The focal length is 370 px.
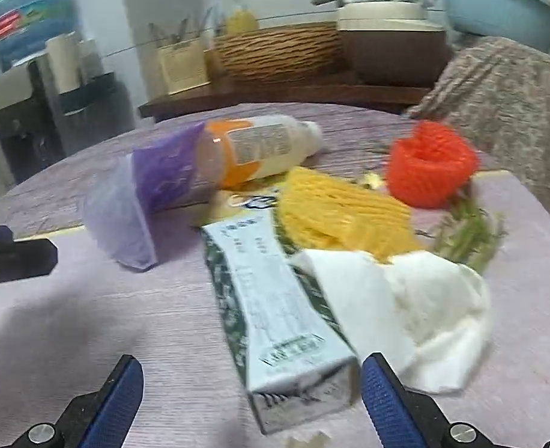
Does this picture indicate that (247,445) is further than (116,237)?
No

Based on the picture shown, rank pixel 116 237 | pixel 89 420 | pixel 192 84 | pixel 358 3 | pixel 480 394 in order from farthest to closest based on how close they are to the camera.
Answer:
pixel 192 84
pixel 358 3
pixel 116 237
pixel 480 394
pixel 89 420

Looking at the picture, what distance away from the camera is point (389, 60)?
69.4cm

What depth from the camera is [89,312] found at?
238 mm

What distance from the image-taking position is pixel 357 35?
69.4 centimetres

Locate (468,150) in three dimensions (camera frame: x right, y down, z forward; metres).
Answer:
(0.155, -0.062, 0.265)

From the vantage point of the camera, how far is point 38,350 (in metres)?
0.209

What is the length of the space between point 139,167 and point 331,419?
19.8 cm

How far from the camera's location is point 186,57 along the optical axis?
1.029 meters

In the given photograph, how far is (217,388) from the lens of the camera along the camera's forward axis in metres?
0.176

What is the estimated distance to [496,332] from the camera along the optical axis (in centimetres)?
17.7

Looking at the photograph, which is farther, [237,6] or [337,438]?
[237,6]

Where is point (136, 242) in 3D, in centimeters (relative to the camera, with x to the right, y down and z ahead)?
(-10.3, 1.3, 26.3)

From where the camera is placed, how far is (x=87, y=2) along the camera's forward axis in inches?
36.02

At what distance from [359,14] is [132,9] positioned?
26.45 inches

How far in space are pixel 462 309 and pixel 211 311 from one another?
0.147 m

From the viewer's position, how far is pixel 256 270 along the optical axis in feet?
0.587

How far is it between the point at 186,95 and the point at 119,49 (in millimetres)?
281

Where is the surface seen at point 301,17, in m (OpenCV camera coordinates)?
(0.098, -0.711, 1.128)

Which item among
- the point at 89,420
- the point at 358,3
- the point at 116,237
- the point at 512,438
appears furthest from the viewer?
the point at 358,3

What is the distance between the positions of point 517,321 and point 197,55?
1103 millimetres

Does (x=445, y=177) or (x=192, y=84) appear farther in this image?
(x=192, y=84)

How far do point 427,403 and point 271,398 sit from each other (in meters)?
0.070
